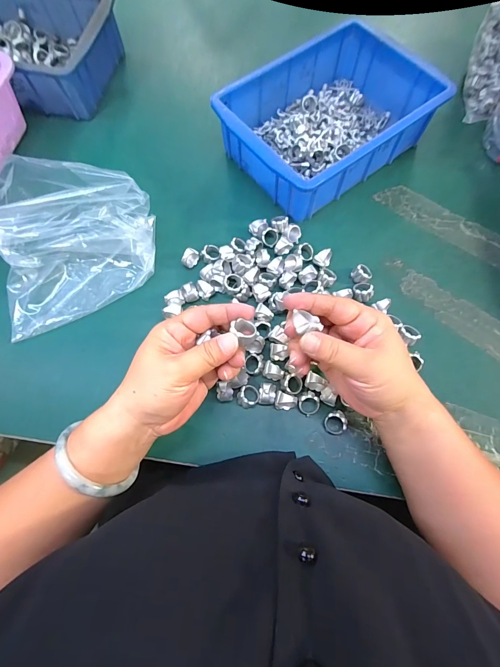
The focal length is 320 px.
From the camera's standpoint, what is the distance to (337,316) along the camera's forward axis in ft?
0.818

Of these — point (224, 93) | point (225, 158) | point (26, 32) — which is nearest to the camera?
point (224, 93)

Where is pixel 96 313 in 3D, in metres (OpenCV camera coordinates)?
(-0.176, -0.023, 0.365)

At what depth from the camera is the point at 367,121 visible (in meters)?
0.433

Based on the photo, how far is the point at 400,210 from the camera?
0.403 meters

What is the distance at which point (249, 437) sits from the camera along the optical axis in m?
0.319

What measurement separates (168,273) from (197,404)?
0.592 ft

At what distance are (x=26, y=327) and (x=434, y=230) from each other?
1.621 ft

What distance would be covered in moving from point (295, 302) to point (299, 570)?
168 millimetres

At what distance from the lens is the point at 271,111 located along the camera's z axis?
0.436 meters

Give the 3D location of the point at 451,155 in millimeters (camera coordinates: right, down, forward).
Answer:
(273, -242, 432)

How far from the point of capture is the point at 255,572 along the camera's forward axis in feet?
0.544

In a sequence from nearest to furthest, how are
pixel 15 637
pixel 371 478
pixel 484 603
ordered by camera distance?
pixel 15 637
pixel 484 603
pixel 371 478

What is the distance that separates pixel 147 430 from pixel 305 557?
0.458ft

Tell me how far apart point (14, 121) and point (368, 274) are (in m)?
0.505

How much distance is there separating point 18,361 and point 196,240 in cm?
24.5

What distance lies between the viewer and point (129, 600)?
158 mm

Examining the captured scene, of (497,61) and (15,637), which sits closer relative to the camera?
(15,637)

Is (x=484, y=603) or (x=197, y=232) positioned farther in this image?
(x=197, y=232)

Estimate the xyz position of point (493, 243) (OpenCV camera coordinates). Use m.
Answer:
(0.294, -0.108, 0.383)

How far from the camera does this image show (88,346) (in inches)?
14.59

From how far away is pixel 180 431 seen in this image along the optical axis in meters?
0.321

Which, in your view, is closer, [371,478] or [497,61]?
[371,478]
